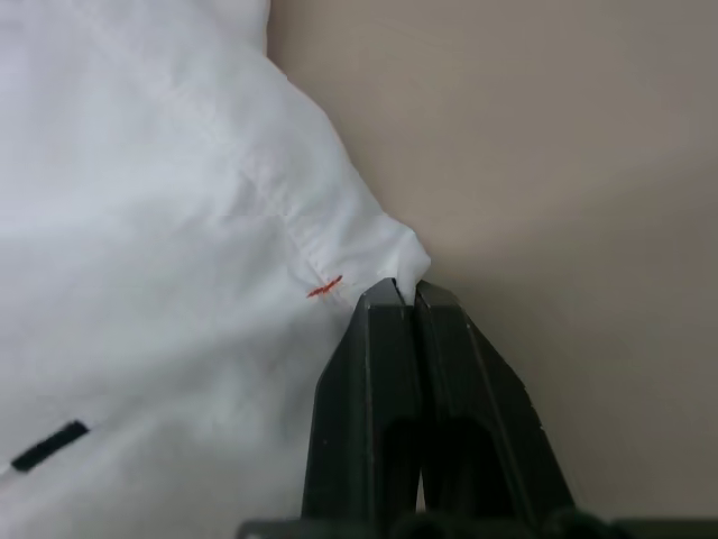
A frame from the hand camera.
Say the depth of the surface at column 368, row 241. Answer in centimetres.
Maybe 9.5 cm.
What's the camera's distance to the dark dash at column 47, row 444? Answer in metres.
I'd estimate 0.075 m.
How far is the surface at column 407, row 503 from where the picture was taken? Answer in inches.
Depth: 2.5 in.
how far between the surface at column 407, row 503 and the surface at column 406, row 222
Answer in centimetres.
About 6.3 cm.
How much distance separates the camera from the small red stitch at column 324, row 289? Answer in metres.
0.093 m from the camera.
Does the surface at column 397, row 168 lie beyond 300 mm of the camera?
No
